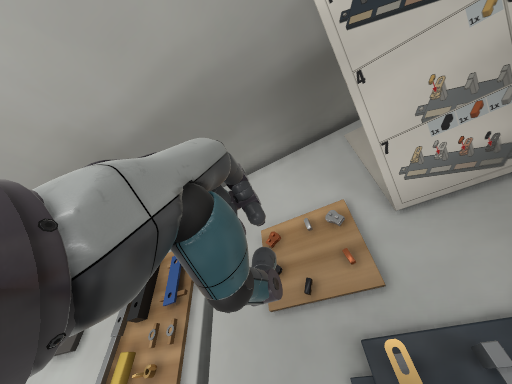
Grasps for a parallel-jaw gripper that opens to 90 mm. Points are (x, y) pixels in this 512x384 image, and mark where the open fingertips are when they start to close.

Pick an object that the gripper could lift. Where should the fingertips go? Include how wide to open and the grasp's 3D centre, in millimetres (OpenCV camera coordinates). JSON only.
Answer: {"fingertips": [[146, 338], [164, 332]], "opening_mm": 43, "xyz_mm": [-174, 248, 351]}

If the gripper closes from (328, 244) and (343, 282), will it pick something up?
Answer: No

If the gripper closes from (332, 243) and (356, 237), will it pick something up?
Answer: No

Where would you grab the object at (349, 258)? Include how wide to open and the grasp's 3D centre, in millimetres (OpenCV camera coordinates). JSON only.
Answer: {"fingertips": [[337, 237], [364, 280]], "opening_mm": 63, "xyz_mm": [122, 84, 263]}

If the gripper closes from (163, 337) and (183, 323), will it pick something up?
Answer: Yes

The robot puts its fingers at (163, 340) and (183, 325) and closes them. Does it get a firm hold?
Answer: Yes

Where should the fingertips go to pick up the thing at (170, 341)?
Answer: [[164, 336], [181, 325]]

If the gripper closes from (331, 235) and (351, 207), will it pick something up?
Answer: Yes

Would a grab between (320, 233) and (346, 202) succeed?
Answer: Yes

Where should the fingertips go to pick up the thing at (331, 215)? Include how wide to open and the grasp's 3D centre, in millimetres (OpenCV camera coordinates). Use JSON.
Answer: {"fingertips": [[328, 231], [341, 205]], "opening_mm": 48, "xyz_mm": [118, 39, 304]}

